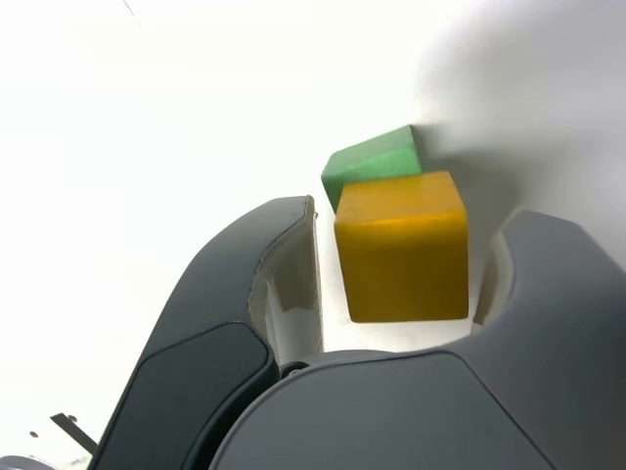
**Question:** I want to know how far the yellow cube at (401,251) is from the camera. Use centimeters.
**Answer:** The depth is 11.6 centimeters.

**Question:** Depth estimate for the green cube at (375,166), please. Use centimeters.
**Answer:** It's roughly 15.1 centimeters from the lens.

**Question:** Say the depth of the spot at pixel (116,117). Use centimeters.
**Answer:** Approximately 20.3 centimeters.

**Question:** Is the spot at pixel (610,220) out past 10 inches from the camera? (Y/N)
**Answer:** N.

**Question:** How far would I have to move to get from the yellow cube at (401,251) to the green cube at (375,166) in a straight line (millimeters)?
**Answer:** I get 47 millimeters.

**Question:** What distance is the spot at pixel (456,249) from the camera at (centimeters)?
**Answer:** Roughly 11.3 centimeters from the viewpoint.

